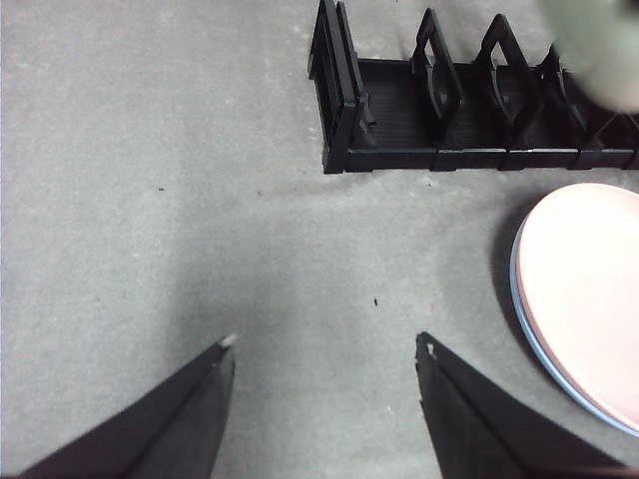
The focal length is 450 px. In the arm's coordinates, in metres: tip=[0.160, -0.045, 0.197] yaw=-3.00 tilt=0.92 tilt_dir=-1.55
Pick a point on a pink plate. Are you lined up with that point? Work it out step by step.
Pink plate: pixel (575, 253)
Going straight down, the gripper lands at: (281, 445)
Offset right in the picture ≈ 0.237 m
Offset up in the picture ≈ 0.150 m
Picture right, in the arm's axes = (cos(yaw), sin(yaw)) = (cos(-3.00), sin(-3.00)) = (-0.990, -0.141)
Picture up, in the arm's axes = (-sin(yaw), cos(yaw)) = (0.141, -0.990)
Move = offset right × picture right + offset up × picture up = 0.237 × (-0.990, -0.141) + 0.150 × (0.141, -0.990) = (-0.213, -0.182) m
Goal = tip + move = (0.160, -0.045) + (-0.213, -0.182) = (-0.053, -0.227) m
Length of the move = √((-0.213)² + (-0.182)²) = 0.280 m
Lined up (within 0.02 m)? 0.280 ≥ 0.02, so no
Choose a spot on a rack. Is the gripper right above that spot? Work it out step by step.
Rack: pixel (426, 112)
Going straight down, the gripper lands at: (281, 445)
Offset right in the picture ≈ 0.116 m
Offset up in the picture ≈ 0.278 m
Picture right, in the arm's axes = (cos(yaw), sin(yaw)) = (cos(-3.00), sin(-3.00)) = (-0.990, -0.141)
Picture up, in the arm's axes = (-sin(yaw), cos(yaw)) = (0.141, -0.990)
Move = offset right × picture right + offset up × picture up = 0.116 × (-0.990, -0.141) + 0.278 × (0.141, -0.990) = (-0.076, -0.292) m
Goal = tip + move = (0.160, -0.045) + (-0.076, -0.292) = (0.084, -0.337) m
Length of the move = √((-0.076)² + (-0.292)²) = 0.302 m
Lined up (within 0.02 m)? 0.302 ≥ 0.02, so no
